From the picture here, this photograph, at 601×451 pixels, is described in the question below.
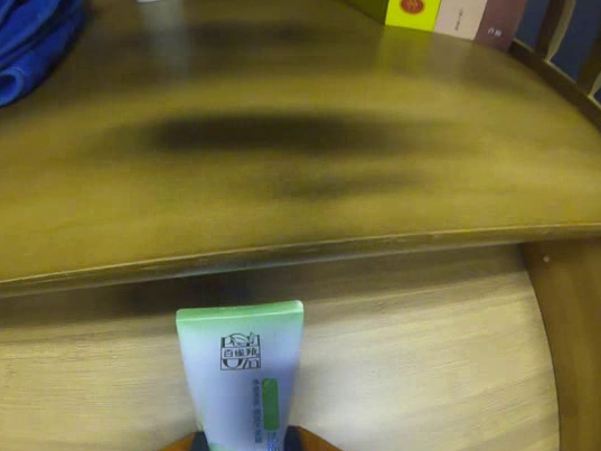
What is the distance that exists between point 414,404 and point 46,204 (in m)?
0.241

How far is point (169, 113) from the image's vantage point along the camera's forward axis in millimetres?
153

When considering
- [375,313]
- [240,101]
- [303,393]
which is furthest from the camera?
[375,313]

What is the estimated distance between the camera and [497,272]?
26.0 cm

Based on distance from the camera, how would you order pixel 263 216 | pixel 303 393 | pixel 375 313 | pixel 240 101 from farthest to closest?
1. pixel 375 313
2. pixel 303 393
3. pixel 240 101
4. pixel 263 216

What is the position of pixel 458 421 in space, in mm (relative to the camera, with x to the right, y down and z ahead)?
(114, 142, 198)

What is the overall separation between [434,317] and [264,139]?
0.584 ft

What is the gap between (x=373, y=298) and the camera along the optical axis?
0.767ft

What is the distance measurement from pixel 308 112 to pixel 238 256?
0.083m

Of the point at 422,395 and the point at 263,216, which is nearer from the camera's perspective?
the point at 263,216

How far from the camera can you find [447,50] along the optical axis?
216 millimetres

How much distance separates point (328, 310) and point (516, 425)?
0.593 ft

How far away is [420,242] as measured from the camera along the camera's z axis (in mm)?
125

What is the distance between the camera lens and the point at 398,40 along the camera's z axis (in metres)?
0.215

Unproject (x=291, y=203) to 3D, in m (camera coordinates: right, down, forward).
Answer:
(-0.003, -0.009, 0.126)

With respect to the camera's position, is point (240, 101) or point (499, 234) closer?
point (499, 234)

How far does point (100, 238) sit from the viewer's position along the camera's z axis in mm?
114

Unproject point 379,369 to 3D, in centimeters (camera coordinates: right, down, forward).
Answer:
(5.3, 10.2, 21.2)

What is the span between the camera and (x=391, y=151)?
0.145 metres

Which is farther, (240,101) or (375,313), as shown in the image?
(375,313)

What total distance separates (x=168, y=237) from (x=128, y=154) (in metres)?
0.052

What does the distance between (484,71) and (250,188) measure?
0.650 ft

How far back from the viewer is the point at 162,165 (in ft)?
0.438
